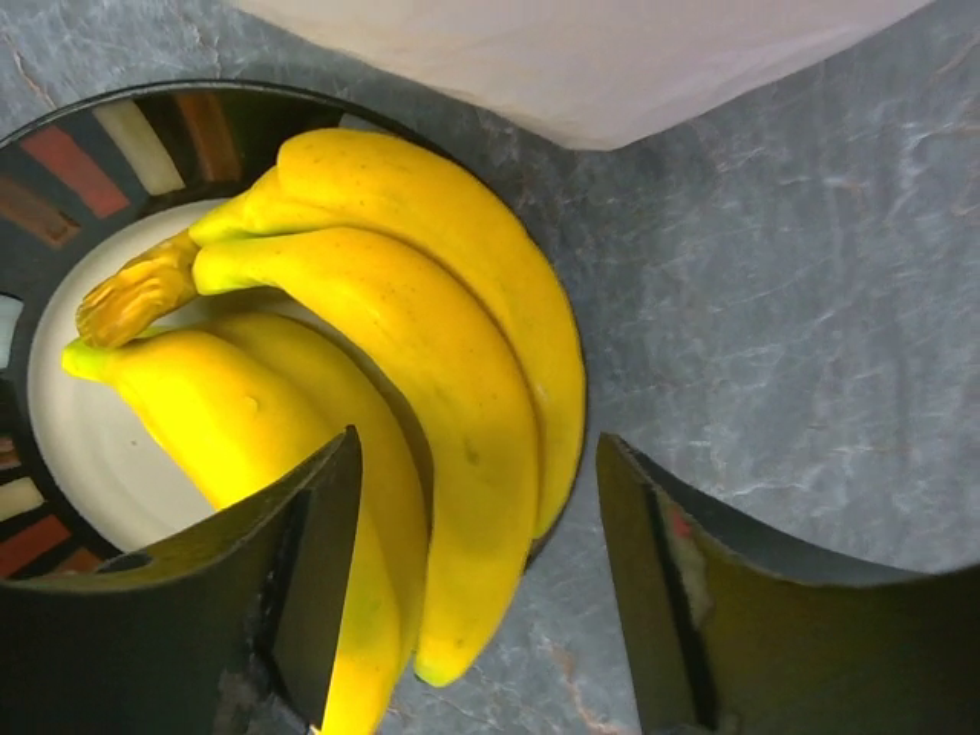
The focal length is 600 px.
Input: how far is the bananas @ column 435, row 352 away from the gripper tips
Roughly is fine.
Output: 3cm, roughly.
